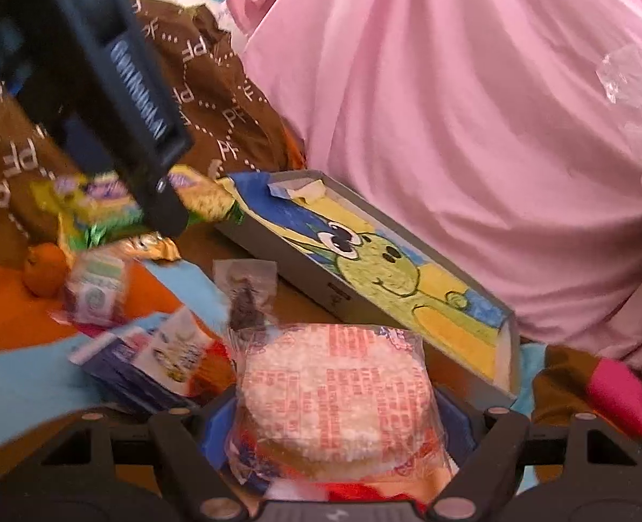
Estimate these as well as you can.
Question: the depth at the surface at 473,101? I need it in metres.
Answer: 0.555 m

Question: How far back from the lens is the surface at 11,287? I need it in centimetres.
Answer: 21.3 cm

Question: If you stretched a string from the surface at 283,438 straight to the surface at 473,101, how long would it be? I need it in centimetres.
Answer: 59.3 cm

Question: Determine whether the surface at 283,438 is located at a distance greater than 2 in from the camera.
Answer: yes

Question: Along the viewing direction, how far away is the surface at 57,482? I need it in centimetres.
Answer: 5.2 cm

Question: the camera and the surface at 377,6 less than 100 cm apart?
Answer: yes

